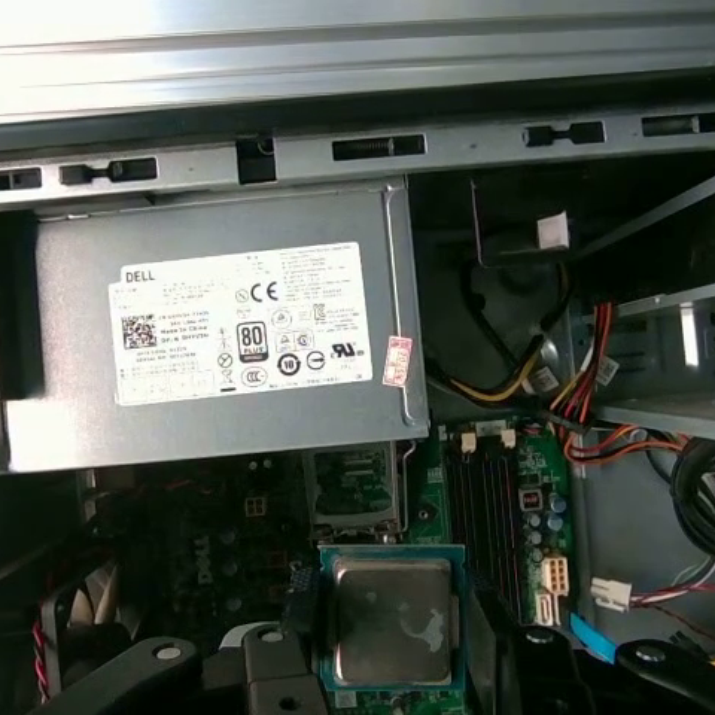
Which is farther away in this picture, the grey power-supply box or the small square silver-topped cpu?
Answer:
The grey power-supply box.
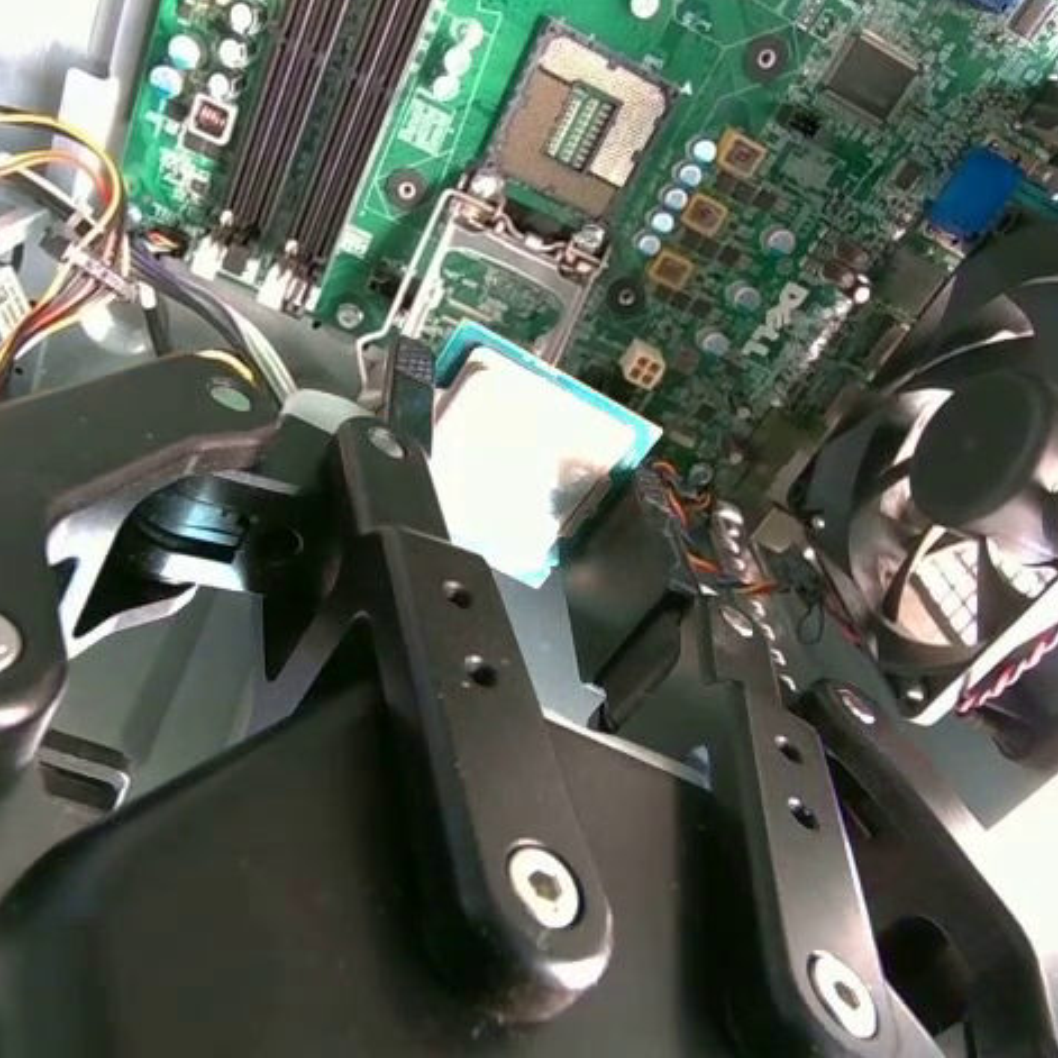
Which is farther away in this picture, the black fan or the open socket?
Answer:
The open socket.
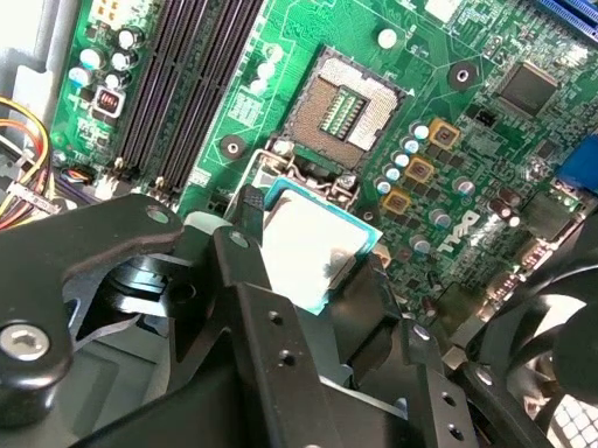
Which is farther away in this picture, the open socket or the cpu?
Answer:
The open socket.
